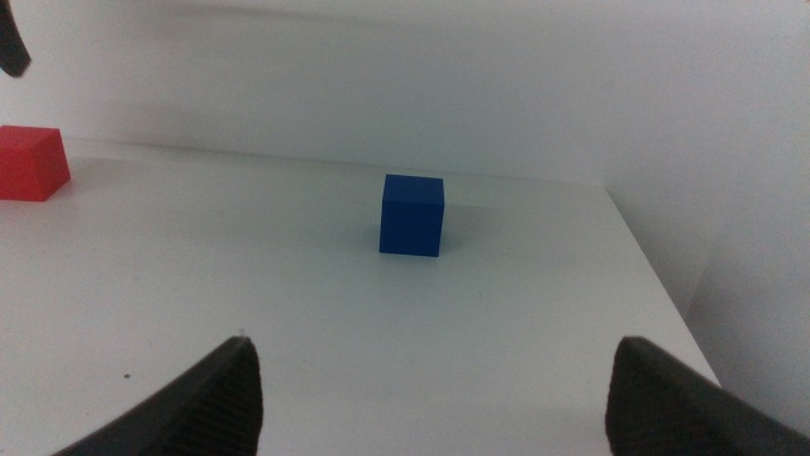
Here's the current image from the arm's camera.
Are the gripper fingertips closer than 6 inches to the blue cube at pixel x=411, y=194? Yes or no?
No
